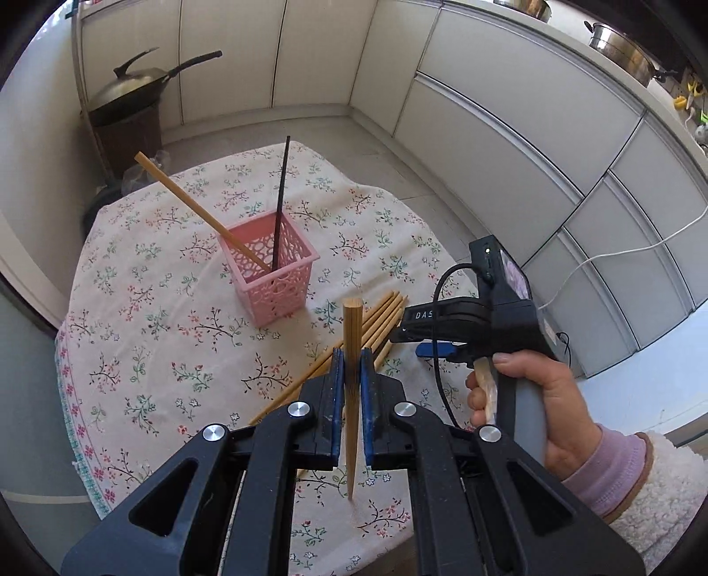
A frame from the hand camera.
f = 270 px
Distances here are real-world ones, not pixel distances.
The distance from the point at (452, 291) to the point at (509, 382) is 24.2cm.
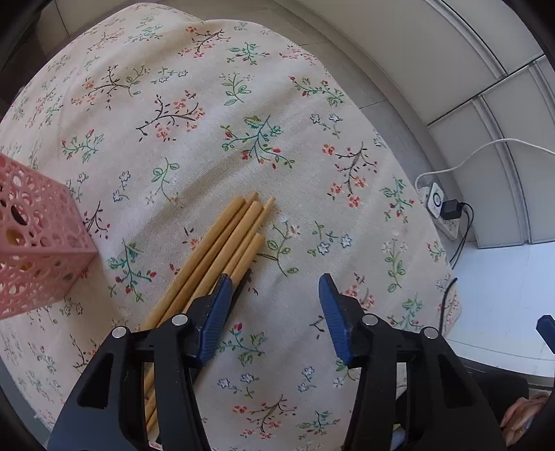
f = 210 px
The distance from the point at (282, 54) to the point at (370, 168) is 14.5cm.
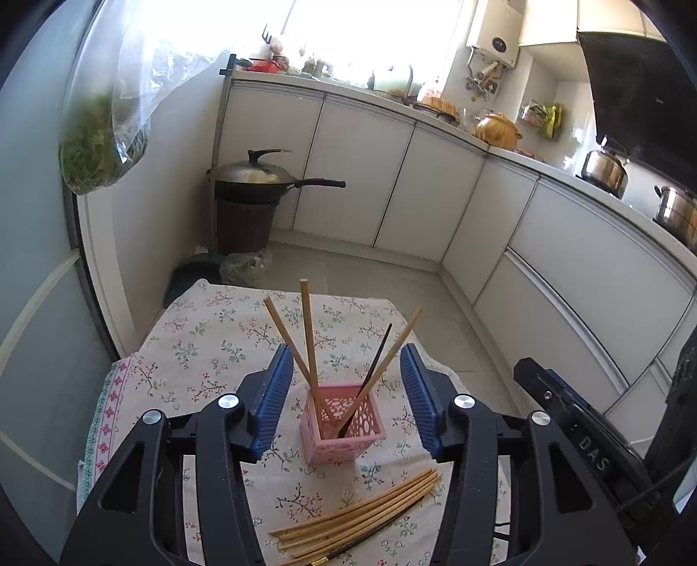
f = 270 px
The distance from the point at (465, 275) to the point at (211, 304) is 111.0cm.
